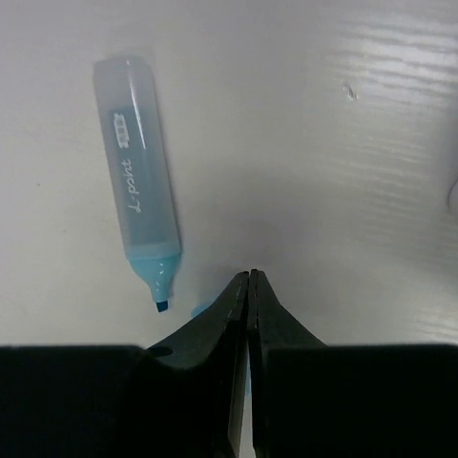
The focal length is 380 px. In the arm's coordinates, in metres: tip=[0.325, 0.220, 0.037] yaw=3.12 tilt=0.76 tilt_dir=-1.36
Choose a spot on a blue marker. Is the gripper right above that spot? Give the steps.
Blue marker: pixel (124, 88)
Going straight down, the gripper lands at: (257, 272)
Offset right in the image ≈ -0.051 m
Offset up in the image ≈ 0.077 m
Image right, in the arm's axes = (cos(yaw), sin(yaw)) = (cos(3.12), sin(3.12)) = (-1.000, 0.022)
Image up, in the arm's axes = (-sin(yaw), cos(yaw)) = (-0.022, -1.000)
Move = offset right × image right + offset up × image up = -0.051 × (-1.000, 0.022) + 0.077 × (-0.022, -1.000) = (0.049, -0.078) m
Target = tip + move = (0.325, 0.220) + (0.049, -0.078) = (0.374, 0.142) m
Distance to move = √(0.049² + (-0.078)²) = 0.092 m
Lined up (within 0.02 m)? 0.092 ≥ 0.02, so no
